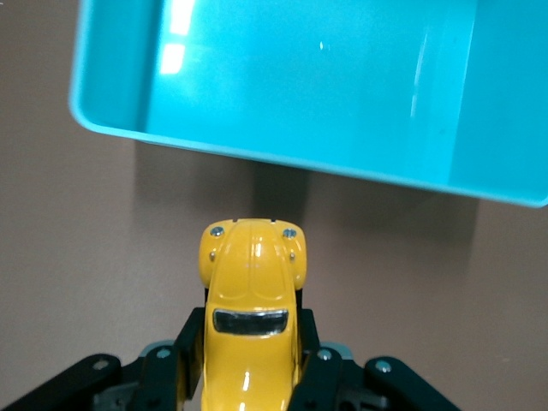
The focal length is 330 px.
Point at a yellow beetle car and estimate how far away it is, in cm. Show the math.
Pixel: (252, 259)
Opposite edges: (205, 315), (296, 315)
Apparent size = 296 − 205 = 91 px
Actual size ≈ 3.6 cm
Depth = focal length × actual size ÷ apparent size = 330 × 3.6 ÷ 91 = 13.1 cm
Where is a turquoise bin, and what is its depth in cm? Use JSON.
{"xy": [417, 93], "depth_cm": 32.3}
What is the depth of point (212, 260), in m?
0.149
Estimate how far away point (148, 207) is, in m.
0.279
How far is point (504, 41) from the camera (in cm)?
29.1
